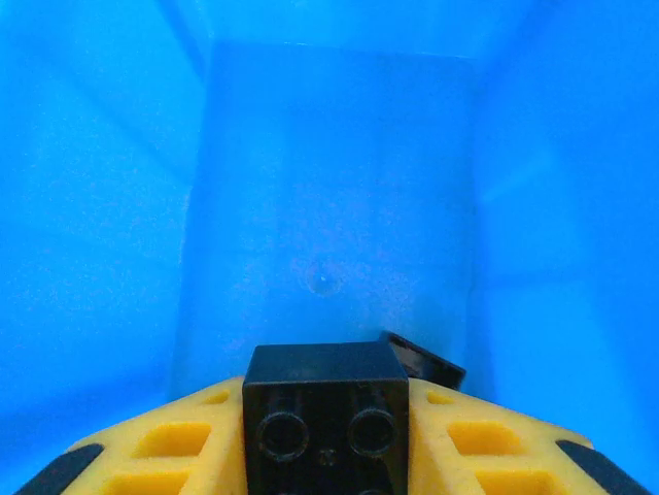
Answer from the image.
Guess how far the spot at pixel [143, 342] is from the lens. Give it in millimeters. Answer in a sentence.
In this image, the depth of the spot at pixel [143, 342] is roughly 148 millimeters.
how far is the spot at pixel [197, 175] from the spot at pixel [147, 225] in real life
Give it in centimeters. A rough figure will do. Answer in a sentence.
The Euclidean distance from the spot at pixel [147, 225] to the spot at pixel [197, 175] measures 5 centimeters.
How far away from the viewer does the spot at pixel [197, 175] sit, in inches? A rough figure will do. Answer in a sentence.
Looking through the camera, the spot at pixel [197, 175] is about 7 inches away.
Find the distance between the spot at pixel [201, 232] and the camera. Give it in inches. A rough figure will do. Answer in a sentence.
The estimated depth of the spot at pixel [201, 232] from the camera is 7 inches.
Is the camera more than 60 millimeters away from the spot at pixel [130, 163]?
yes
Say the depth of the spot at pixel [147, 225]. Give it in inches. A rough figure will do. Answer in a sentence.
The distance between the lens and the spot at pixel [147, 225] is 6 inches.
